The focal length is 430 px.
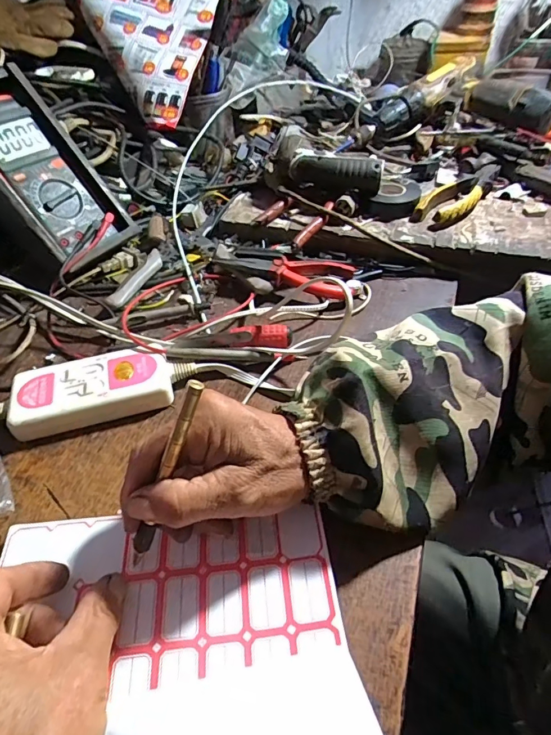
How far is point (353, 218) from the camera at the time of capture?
1.677 ft

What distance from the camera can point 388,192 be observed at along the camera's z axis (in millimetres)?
530

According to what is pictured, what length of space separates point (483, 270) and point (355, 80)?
53.9 centimetres

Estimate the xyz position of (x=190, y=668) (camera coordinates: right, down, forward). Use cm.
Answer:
(-4.4, 15.5, 22.3)

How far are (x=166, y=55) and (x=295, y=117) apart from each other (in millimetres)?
213

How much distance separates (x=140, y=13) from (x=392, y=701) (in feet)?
2.774

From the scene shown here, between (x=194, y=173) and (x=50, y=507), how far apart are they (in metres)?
0.521

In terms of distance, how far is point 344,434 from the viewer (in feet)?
0.826

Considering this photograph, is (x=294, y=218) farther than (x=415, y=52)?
No

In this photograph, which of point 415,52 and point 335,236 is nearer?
point 335,236

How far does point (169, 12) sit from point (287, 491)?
2.435 feet

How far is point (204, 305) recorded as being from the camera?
44.0cm

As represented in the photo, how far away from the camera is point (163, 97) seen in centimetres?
59.5

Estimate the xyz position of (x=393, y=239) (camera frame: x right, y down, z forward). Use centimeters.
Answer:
(13.2, -14.4, 48.4)

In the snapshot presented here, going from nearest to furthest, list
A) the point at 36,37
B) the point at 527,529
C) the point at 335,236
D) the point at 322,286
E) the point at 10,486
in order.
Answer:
the point at 10,486 → the point at 322,286 → the point at 335,236 → the point at 36,37 → the point at 527,529

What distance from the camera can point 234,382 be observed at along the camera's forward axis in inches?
14.87

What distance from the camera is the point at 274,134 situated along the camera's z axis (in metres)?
0.687

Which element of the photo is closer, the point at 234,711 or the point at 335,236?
the point at 234,711

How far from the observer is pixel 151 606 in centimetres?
24.6

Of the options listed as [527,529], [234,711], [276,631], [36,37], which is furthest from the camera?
[527,529]

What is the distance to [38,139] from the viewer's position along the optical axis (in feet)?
1.528

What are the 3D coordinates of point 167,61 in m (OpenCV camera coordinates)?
(-0.151, -0.429, 0.606)

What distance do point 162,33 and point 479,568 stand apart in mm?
852
